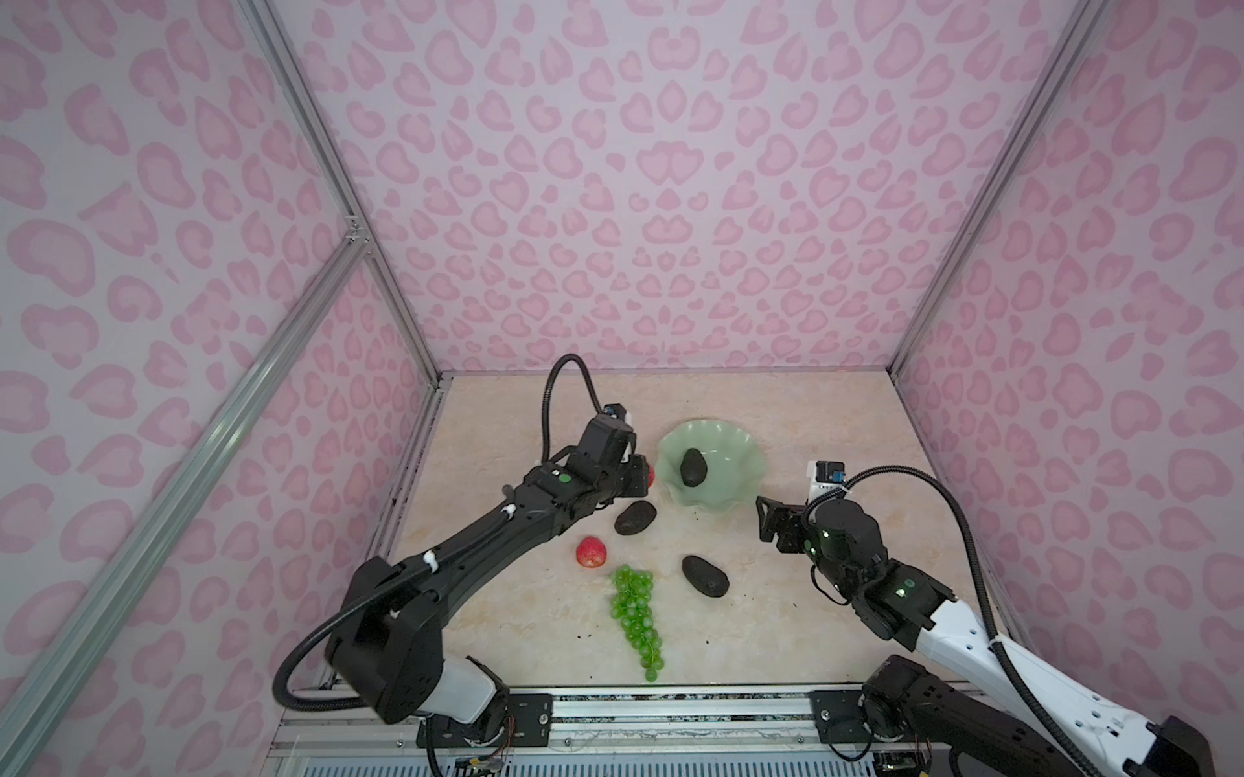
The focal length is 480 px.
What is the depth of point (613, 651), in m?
0.82
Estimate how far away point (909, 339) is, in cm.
117.9
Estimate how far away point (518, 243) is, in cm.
100.2
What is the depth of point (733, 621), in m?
0.85
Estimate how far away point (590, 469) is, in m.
0.64
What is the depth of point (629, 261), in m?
1.04
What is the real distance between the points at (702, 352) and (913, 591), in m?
0.78
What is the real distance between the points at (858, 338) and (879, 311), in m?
0.09
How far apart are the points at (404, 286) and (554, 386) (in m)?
0.65
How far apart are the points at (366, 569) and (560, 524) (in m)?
0.21
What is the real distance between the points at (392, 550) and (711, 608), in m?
0.62
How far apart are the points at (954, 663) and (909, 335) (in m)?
0.86
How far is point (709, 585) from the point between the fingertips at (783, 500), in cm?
19.8
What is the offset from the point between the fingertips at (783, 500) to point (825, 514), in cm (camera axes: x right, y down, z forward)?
-0.5, -1.7, -19.7
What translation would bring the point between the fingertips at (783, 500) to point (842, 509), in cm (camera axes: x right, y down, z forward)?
1.6, -2.3, -19.8
